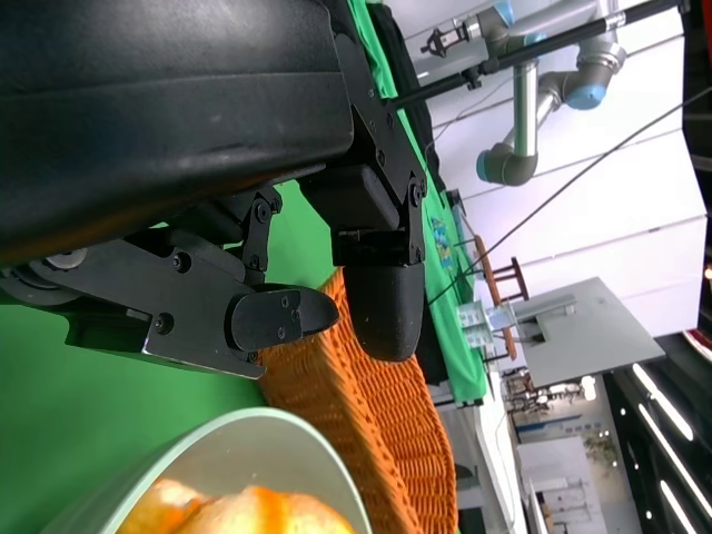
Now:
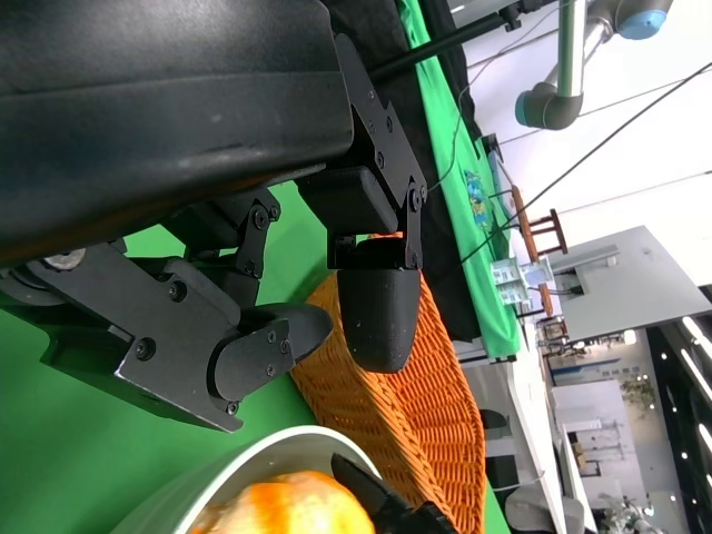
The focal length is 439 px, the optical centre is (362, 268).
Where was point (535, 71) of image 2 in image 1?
[493, 133]
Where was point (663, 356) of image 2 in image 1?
[622, 412]
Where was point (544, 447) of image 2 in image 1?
[512, 498]
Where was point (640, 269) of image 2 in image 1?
[596, 318]
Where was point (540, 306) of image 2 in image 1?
[504, 351]
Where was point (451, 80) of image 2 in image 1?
[417, 133]
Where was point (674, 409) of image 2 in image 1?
[636, 467]
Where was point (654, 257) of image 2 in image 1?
[608, 306]
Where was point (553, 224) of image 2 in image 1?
[514, 271]
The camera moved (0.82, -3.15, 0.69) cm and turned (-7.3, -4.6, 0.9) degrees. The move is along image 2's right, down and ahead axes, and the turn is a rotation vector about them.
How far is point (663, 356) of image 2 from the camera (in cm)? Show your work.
Match in image 1: (622, 412)
Lens distortion: small
With the camera's turn undone = (622, 412) rotated by (7.3, 4.6, -0.9) degrees = (664, 354)
Disparity in y = 354 - 356 = -2 px, too small to triangulate
Depth ≈ 510.6 cm
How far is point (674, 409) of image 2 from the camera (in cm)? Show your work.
Match in image 1: (636, 467)
Lens distortion: small
With the camera's turn undone = (636, 467) rotated by (7.3, 4.6, -0.9) degrees = (675, 407)
Disparity in y = 407 - 409 = -2 px, too small to triangulate
Depth ≈ 499.6 cm
